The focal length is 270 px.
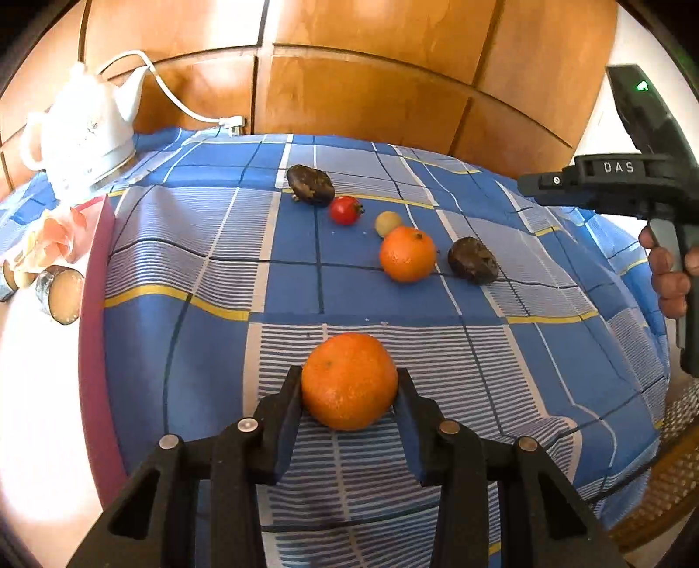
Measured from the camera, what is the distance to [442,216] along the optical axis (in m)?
0.27

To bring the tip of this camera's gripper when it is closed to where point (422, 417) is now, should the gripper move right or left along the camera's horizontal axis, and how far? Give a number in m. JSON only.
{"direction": "right", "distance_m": 0.025}

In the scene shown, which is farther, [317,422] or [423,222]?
[423,222]

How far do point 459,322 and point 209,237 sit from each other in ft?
0.63

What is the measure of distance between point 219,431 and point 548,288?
30.8 centimetres

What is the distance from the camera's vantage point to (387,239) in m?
0.18

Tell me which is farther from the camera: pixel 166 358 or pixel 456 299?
pixel 456 299

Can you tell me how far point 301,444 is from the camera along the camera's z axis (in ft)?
0.34

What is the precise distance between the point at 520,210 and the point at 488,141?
232 mm

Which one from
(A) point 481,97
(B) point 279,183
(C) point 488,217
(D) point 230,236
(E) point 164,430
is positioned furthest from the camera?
(A) point 481,97

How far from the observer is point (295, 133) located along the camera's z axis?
402 millimetres

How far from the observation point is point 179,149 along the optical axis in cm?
28.7

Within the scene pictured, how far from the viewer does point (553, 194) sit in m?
0.14

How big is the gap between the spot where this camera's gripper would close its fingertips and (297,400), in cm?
3.9

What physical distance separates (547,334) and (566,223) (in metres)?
0.42

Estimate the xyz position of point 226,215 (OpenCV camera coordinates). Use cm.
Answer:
(-10.2, -7.5, 20.2)

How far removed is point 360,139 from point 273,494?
1.692 feet

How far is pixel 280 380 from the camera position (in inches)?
4.85

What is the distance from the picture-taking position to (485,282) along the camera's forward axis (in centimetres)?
19.7

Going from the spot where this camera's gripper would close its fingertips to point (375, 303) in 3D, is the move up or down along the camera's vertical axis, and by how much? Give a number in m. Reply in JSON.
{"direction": "up", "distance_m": 0.035}

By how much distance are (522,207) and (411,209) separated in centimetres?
22.5

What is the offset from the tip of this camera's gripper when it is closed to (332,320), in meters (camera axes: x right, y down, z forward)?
(-0.008, -0.025, 0.023)

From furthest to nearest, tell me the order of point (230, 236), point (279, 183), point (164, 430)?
point (279, 183)
point (230, 236)
point (164, 430)

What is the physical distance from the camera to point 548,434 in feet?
0.34

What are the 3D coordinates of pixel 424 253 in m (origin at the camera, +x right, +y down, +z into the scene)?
(0.051, -0.033, 0.168)

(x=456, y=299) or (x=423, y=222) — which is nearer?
(x=456, y=299)

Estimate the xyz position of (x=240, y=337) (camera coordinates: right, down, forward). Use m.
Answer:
(-0.056, 0.018, 0.134)
